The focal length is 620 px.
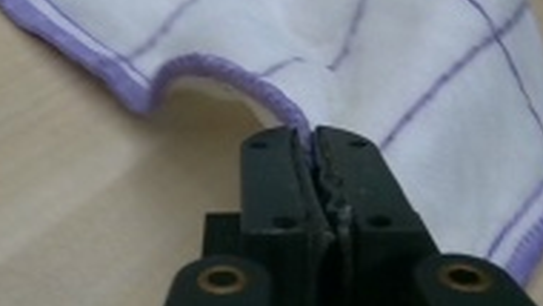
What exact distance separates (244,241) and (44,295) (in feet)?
0.22

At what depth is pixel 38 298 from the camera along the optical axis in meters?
0.12

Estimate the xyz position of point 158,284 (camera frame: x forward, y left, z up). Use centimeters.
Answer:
(13.4, 2.5, -2.8)

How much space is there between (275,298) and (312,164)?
0.119 feet

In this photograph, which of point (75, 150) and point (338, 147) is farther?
point (75, 150)

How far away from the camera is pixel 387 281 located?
78 millimetres

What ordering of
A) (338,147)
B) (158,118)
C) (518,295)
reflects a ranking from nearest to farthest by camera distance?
1. (518,295)
2. (338,147)
3. (158,118)

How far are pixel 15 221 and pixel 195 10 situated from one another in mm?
80

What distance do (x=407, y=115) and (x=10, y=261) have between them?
9.6cm

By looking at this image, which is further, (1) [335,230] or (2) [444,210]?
(2) [444,210]

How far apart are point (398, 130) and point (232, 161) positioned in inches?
1.65

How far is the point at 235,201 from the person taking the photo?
5.98 inches

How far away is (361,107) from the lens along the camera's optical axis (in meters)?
0.16

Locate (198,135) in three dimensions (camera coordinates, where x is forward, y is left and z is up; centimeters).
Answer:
(15.9, 1.9, 0.4)

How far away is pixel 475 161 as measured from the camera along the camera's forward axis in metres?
0.16

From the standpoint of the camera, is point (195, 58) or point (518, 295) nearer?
point (518, 295)

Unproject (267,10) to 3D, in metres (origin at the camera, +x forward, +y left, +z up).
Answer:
(0.189, 0.001, 0.044)

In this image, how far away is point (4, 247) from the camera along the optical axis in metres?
0.13

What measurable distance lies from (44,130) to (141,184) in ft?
0.09

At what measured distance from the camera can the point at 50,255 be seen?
13.1cm

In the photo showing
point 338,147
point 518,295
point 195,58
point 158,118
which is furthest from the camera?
point 158,118

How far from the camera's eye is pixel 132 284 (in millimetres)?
133

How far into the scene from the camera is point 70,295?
12.7 centimetres
